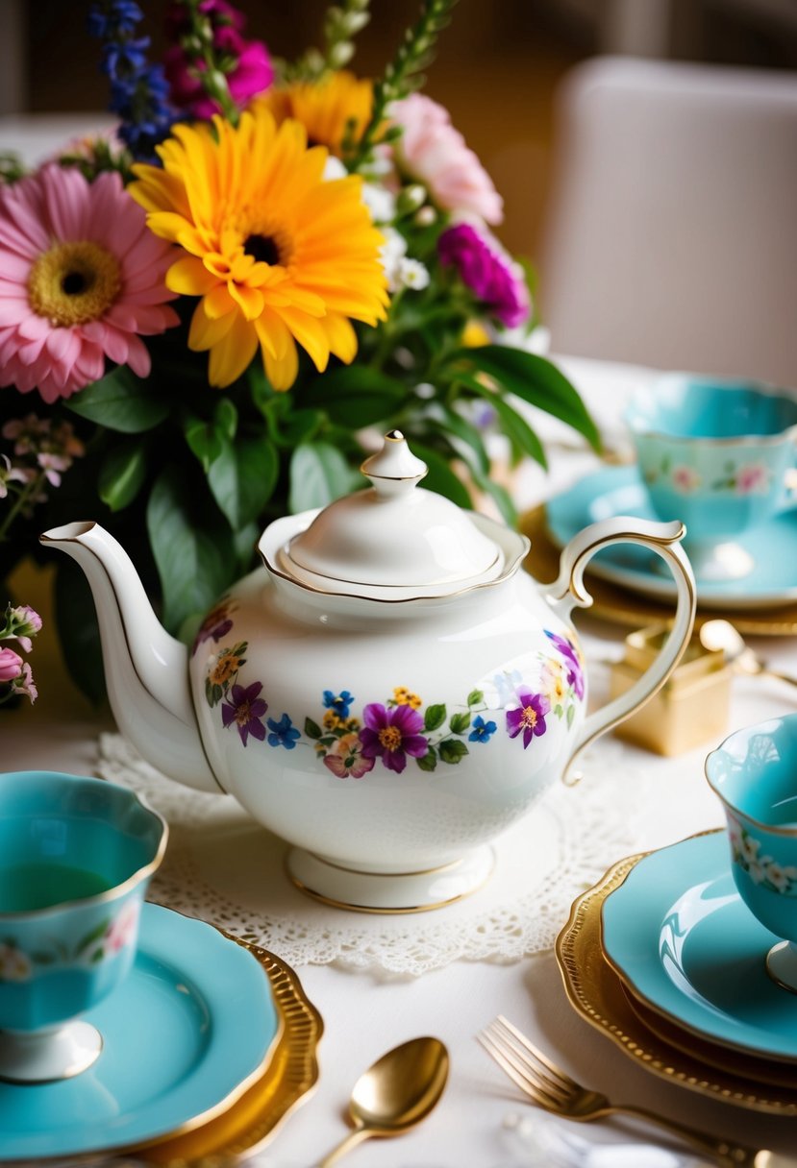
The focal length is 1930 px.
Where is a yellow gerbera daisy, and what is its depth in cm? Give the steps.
Pixel: (263, 244)
Opposite edges: (193, 125), (329, 358)
Apparent size = √((329 − 193)² + (358 − 125)²) = 270 px
True size ≈ 10.8 cm
Distance from the camera = focal length × true size ÷ apparent size = 1930 × 10.8 ÷ 270 = 77.2 cm
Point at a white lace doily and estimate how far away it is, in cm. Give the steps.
Pixel: (393, 944)
Opposite edges: (159, 874), (627, 850)
Apparent size = √((627 − 159)² + (874 − 850)²) = 469 px
True size ≈ 18.0 cm
Distance from the camera = focal length × true size ÷ apparent size = 1930 × 18.0 ÷ 469 = 74.1 cm
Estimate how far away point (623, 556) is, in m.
0.968
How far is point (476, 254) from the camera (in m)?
0.891
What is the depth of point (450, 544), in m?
0.706
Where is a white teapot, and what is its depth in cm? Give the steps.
Pixel: (373, 683)
Opposite edges: (112, 693), (677, 660)
Apparent size = √((677 − 112)² + (693 − 660)²) = 566 px
True size ≈ 20.6 cm
Distance from the camera = focal length × true size ÷ apparent size = 1930 × 20.6 ÷ 566 = 70.2 cm
